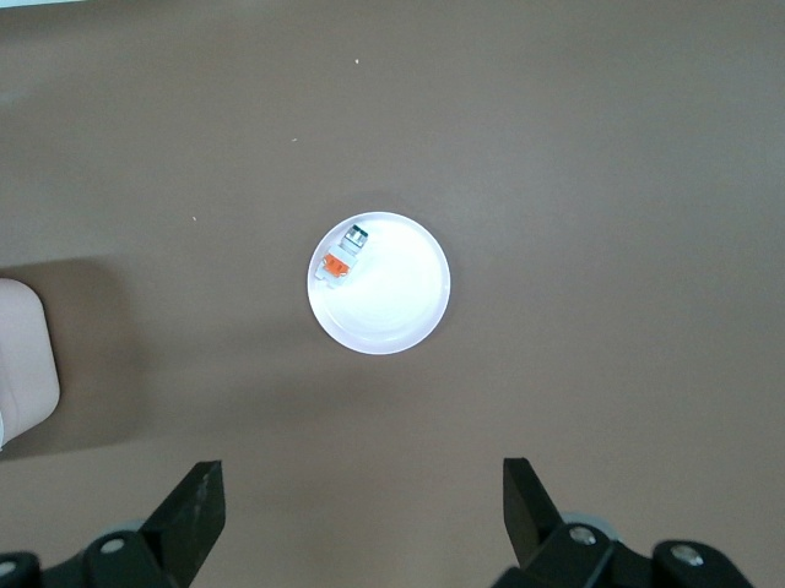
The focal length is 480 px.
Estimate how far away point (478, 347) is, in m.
0.636
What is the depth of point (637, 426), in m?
0.645
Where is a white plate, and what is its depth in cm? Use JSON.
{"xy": [388, 306], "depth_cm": 62.8}
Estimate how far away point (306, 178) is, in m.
0.618
